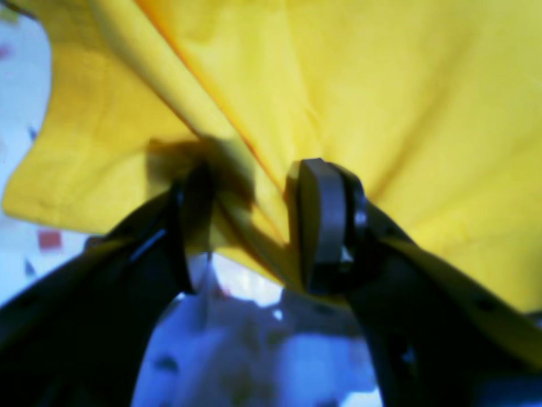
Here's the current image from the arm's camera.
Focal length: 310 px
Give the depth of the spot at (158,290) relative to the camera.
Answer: 3.3 inches
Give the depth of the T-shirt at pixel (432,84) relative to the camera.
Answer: 4.8 inches
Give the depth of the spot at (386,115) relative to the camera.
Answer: 4.8 inches
